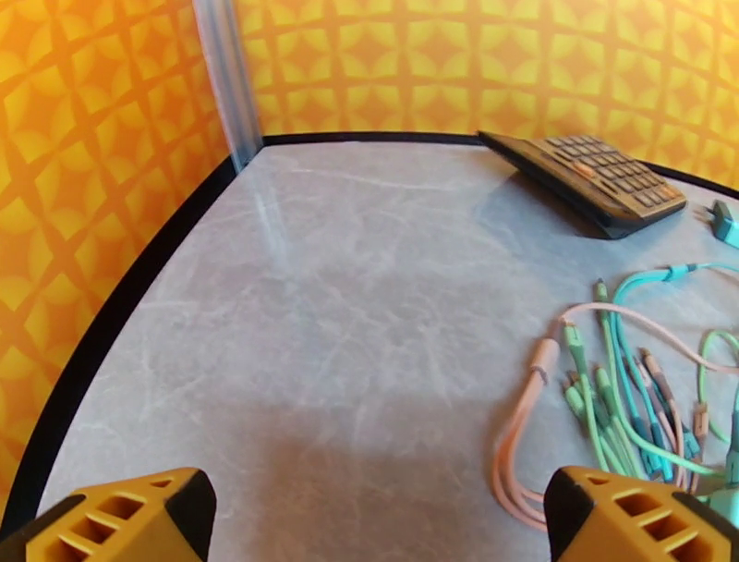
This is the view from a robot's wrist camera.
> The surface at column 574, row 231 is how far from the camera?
About 0.267 metres from the camera.
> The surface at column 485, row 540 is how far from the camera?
About 0.137 metres from the camera.
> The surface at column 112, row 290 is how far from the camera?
About 0.285 metres from the camera.
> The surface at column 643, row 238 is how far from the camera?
About 0.256 metres from the camera.
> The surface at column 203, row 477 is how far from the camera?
About 0.086 metres from the camera.
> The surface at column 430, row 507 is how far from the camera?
About 0.151 metres from the camera.
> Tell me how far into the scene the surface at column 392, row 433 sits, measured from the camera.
0.178 metres.
